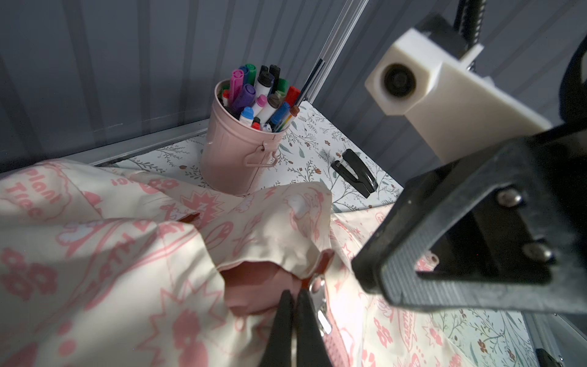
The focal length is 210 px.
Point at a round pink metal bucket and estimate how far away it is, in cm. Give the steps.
Pixel: (239, 148)
Edges: (207, 133), (277, 146)
Span in the image = sqrt((277 - 207)^2 + (146 - 133)^2) = 71 px
Physical span: about 8.7 cm
Distance = focal length * physical span / span in the image = 210 * 8.7 / 71 = 25.7 cm
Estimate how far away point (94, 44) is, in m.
0.20
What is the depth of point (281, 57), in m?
0.45
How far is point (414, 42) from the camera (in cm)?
9.4
